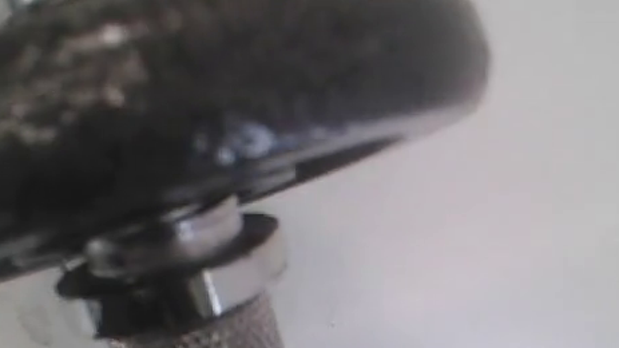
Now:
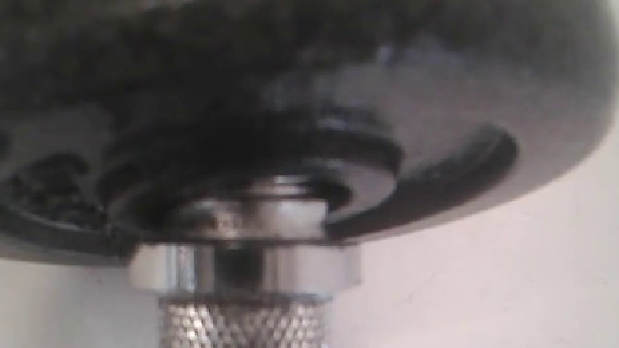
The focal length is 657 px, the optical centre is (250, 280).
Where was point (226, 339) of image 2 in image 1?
moved
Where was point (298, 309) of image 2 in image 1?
moved
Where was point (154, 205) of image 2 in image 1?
moved
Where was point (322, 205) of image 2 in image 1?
moved
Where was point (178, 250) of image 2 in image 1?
moved
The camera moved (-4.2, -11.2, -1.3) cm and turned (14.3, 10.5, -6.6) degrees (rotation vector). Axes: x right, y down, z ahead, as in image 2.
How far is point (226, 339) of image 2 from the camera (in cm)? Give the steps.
Match in image 1: it moved, so can't triangulate
Depth by eye ~ 8.0 cm
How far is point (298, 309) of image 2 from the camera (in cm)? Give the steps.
Match in image 1: it moved, so can't triangulate
Depth by eye ~ 8.2 cm
